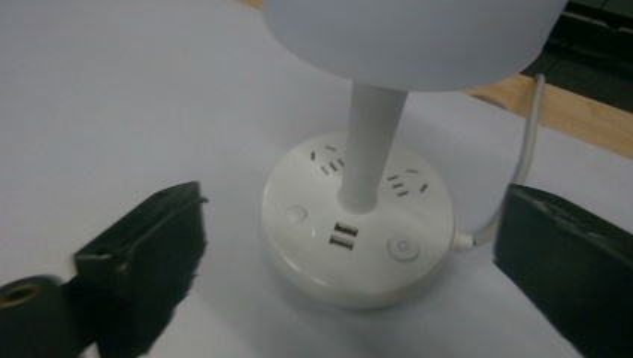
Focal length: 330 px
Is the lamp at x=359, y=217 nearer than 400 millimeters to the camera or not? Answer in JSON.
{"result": true}

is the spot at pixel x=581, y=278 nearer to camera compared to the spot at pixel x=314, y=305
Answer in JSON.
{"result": true}

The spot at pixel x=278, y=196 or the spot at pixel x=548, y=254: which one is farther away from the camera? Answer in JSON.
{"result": "spot at pixel x=278, y=196"}

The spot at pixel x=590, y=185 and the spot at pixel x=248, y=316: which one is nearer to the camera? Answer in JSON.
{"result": "spot at pixel x=248, y=316"}

